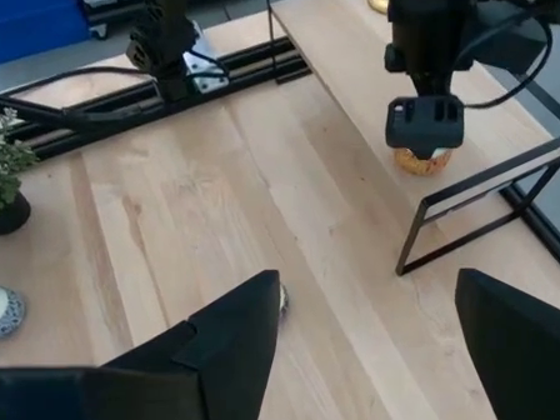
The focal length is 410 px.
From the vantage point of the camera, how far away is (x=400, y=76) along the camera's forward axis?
49.7cm

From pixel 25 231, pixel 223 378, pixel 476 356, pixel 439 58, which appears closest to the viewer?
pixel 223 378

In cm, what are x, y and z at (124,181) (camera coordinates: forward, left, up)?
(64.1, 23.2, 4.2)

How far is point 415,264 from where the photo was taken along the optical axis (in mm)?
519

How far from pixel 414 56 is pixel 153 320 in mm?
428

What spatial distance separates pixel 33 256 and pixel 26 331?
0.347ft

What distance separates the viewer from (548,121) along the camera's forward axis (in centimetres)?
168.8

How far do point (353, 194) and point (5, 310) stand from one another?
0.46 m

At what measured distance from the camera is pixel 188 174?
637 mm

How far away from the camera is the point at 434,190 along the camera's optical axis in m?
0.40

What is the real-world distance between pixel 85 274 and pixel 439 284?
46.8cm

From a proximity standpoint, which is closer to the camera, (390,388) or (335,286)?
(390,388)

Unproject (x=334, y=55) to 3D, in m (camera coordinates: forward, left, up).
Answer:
(0.528, -0.073, 0.203)

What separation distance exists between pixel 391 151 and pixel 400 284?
18.1 centimetres

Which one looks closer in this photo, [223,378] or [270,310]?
[223,378]

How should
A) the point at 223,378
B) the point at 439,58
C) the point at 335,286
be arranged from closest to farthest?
1. the point at 223,378
2. the point at 439,58
3. the point at 335,286

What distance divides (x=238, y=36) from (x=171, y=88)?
19.5 centimetres

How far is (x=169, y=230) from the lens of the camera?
589 mm

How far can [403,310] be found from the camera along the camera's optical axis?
493mm

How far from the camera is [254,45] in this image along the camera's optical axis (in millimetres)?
759

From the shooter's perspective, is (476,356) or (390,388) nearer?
(476,356)

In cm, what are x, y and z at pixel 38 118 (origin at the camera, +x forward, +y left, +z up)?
(62.1, 34.3, 13.1)

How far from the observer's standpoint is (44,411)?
38mm
